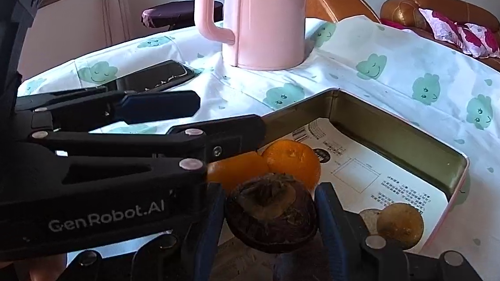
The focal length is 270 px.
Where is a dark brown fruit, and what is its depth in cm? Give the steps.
Pixel: (270, 211)
Edges: (231, 231), (312, 199)
Span in the image = √((312 − 231)² + (231 − 199)²) = 87 px
True span ≈ 3.6 cm
Distance from the camera = focal length × true span / span in the image = 270 × 3.6 / 87 = 11.2 cm
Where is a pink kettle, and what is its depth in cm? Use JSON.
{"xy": [261, 34], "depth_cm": 38.2}
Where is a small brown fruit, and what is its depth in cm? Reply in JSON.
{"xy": [400, 223], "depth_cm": 12.0}
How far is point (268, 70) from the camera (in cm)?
40.5
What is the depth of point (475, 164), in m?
0.228
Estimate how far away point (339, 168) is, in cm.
22.6
